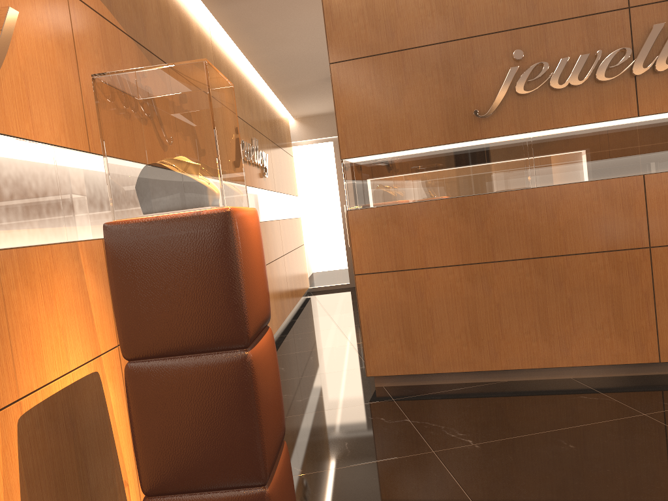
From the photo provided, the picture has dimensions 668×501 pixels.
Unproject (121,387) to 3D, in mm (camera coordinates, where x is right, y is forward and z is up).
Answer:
(-1006, 2740, -647)

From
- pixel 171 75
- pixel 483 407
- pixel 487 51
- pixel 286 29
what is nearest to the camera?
pixel 171 75

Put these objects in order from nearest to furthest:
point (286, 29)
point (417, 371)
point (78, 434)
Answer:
point (78, 434) → point (417, 371) → point (286, 29)

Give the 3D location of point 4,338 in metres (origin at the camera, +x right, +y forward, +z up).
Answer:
(-1.10, 1.93, -0.29)

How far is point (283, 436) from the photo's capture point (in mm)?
2325

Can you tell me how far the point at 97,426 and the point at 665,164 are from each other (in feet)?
12.8

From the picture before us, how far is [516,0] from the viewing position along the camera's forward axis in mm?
4144

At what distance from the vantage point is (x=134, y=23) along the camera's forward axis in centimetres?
347

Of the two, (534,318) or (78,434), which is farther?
(534,318)

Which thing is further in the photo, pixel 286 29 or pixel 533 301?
pixel 286 29

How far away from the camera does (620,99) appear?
404 centimetres

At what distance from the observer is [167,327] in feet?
6.46

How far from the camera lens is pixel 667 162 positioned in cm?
401

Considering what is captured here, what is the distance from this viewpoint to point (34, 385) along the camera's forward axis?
2.06 meters

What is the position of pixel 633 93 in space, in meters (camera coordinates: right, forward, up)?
(2.08, 4.02, 1.09)

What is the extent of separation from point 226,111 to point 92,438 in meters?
1.46

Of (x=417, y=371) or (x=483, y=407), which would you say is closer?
(x=483, y=407)

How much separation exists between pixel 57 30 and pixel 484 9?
2.96m

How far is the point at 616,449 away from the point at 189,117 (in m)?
2.77

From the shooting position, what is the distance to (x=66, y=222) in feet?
7.94

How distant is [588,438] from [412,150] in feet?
7.60

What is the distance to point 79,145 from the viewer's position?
8.53 feet

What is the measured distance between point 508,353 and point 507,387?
0.81ft
